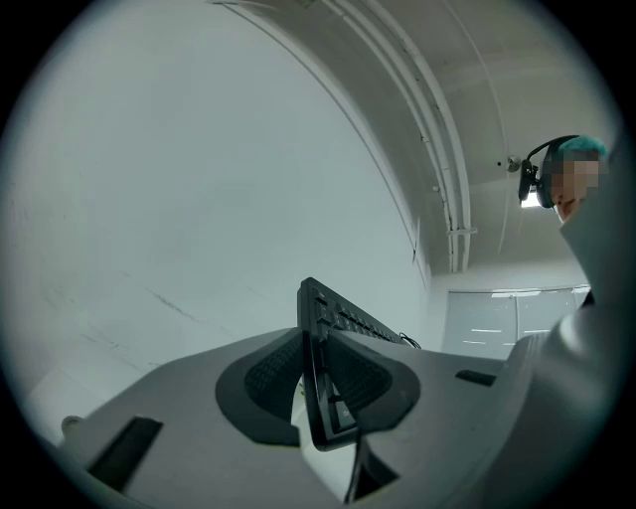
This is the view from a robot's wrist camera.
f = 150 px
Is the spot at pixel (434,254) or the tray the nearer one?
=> no tray in this image
Camera-to-keyboard range in metres?
=> roughly 0.12 m
